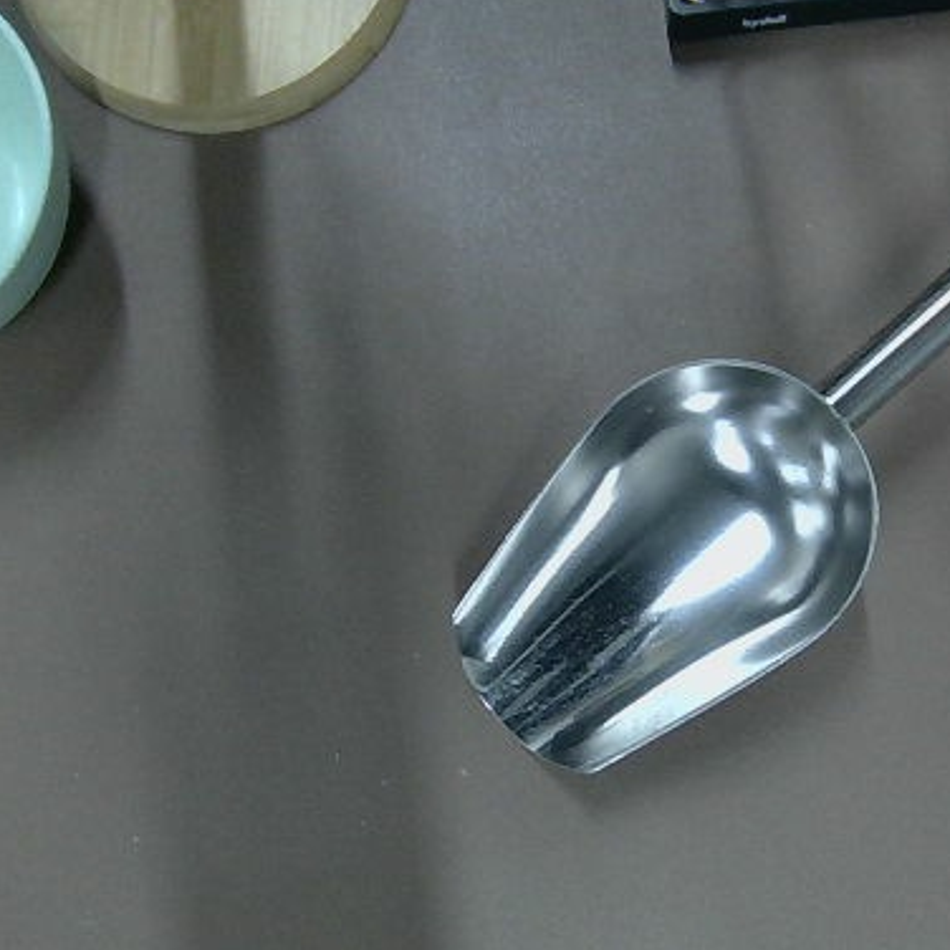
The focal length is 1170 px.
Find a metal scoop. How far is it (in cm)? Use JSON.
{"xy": [698, 539], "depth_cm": 37.4}
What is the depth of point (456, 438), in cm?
40.8
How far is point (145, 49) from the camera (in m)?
0.416
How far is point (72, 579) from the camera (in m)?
0.409
